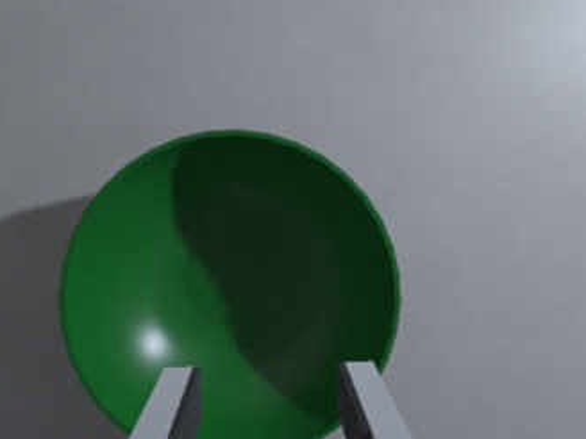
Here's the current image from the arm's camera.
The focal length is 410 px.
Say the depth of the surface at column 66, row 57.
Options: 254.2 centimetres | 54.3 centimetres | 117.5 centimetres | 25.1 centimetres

25.1 centimetres

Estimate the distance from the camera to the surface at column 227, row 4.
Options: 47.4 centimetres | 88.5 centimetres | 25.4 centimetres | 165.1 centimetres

25.4 centimetres

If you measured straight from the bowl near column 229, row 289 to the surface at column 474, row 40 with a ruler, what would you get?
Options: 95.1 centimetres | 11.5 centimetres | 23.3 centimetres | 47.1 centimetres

23.3 centimetres

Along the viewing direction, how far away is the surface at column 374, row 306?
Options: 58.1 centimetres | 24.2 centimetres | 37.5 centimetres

24.2 centimetres

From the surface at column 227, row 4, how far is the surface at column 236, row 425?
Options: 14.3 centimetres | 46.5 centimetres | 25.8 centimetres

25.8 centimetres

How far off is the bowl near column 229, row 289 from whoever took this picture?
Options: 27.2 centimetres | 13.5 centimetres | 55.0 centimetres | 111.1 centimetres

27.2 centimetres

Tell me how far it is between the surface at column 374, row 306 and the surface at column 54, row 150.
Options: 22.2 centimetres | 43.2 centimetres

22.2 centimetres

